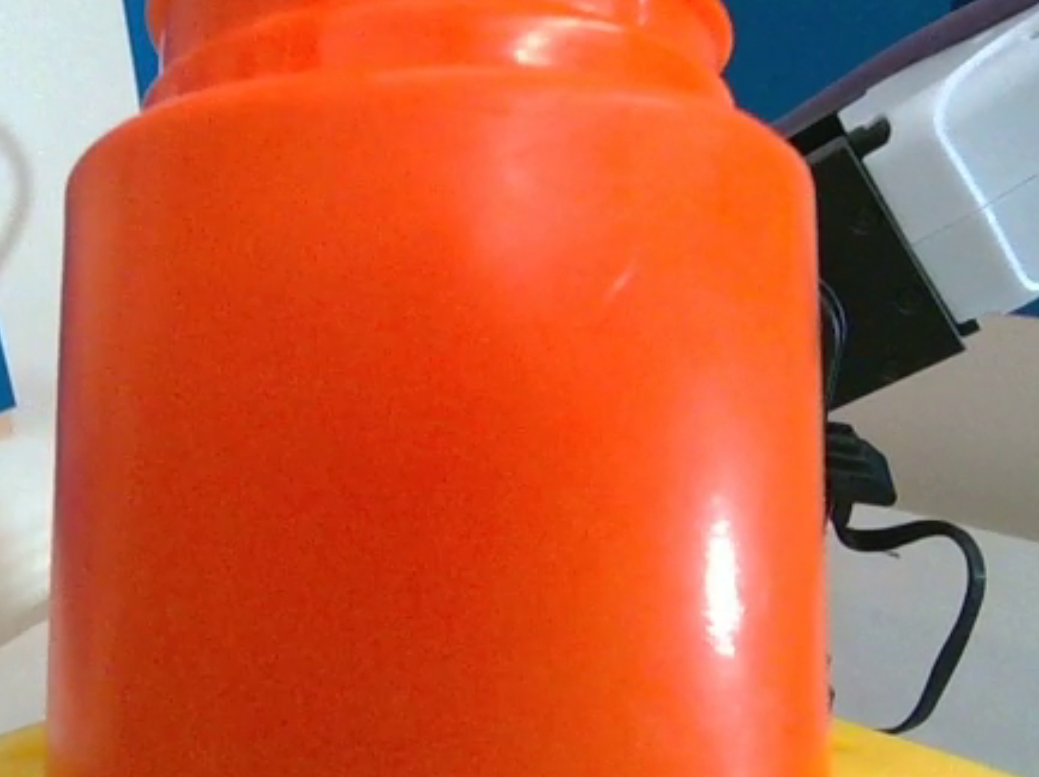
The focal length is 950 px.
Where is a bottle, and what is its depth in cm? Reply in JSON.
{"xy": [437, 495], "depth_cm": 5.5}
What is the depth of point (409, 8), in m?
0.061
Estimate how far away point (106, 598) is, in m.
0.060
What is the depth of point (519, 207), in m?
0.056
